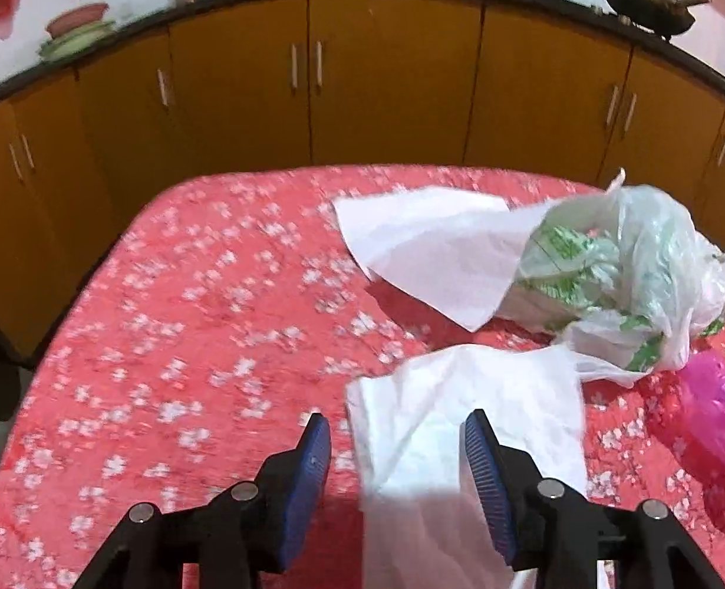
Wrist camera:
the surface at (572, 171) distance from viewpoint = 803 mm.
the flat white paper sheet located at (460, 394) depth (from camera) = 136 mm.
measured depth of the white-and-green plastic bag located at (625, 265) = 118 mm.
deeper of the surface at (605, 334) and the surface at (160, 223) = The surface at (160, 223).
the surface at (137, 437) camera depth = 131 mm.
the surface at (212, 563) observed depth = 50 mm.
estimated depth of the surface at (594, 198) = 127 mm.
